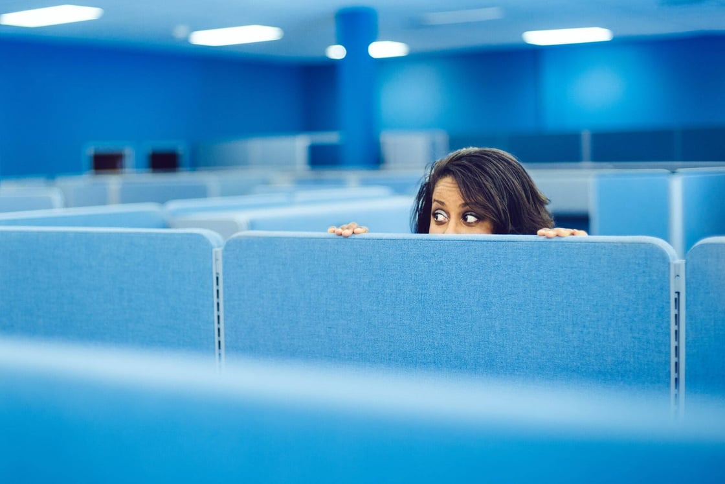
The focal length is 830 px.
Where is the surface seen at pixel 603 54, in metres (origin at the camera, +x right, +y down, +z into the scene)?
(3.77, -2.94, 12.96)

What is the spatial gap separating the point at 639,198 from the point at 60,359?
372cm

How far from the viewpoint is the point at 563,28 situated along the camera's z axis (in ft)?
36.5

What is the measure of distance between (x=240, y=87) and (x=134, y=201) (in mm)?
8679

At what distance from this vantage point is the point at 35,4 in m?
8.21

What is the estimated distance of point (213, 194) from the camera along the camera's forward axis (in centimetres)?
588

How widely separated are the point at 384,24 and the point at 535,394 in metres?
10.4

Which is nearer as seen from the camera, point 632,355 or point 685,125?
point 632,355

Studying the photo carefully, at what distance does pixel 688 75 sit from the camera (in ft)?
40.9

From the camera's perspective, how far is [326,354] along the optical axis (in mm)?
1574

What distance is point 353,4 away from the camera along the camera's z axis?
28.9ft

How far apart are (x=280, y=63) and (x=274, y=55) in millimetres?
1131

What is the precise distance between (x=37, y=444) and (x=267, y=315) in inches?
44.1

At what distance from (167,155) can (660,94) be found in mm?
7442

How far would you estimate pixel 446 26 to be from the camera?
1075cm

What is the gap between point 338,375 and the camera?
1.48 ft

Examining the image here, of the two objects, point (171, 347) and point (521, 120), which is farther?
point (521, 120)

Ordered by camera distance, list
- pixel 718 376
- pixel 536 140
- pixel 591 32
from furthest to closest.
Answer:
1. pixel 591 32
2. pixel 536 140
3. pixel 718 376

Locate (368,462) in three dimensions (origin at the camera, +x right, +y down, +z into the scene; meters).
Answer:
(0.00, 0.12, 0.44)

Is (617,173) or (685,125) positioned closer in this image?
(617,173)

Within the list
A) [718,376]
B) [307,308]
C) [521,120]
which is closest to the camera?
[718,376]

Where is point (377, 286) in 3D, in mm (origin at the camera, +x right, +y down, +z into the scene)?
(26, 81, 1500)

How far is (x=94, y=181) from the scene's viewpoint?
20.3 feet
